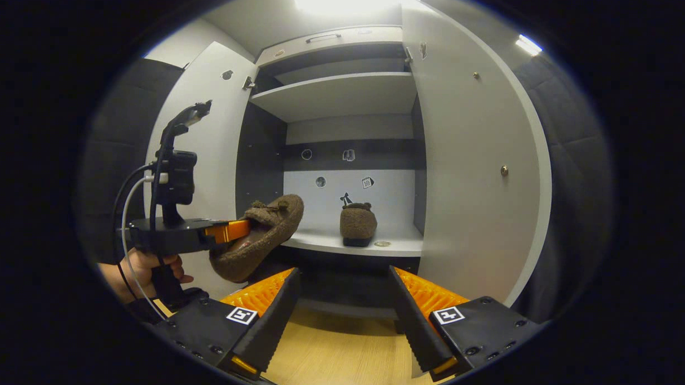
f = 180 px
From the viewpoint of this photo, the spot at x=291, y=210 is 13 inches away.
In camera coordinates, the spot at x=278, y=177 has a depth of 27 inches.
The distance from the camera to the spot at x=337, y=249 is 14 inches.
